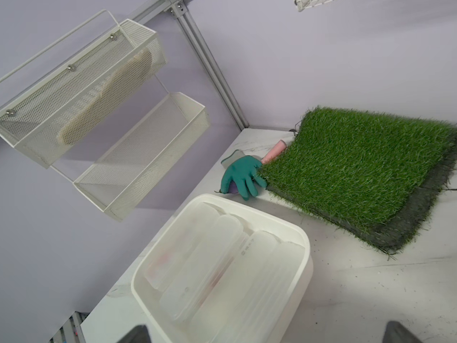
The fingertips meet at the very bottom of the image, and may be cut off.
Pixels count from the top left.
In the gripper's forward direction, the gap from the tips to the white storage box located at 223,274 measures 11.8 inches.
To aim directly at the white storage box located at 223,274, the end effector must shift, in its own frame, down.
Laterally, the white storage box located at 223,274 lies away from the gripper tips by 3.2 inches left.
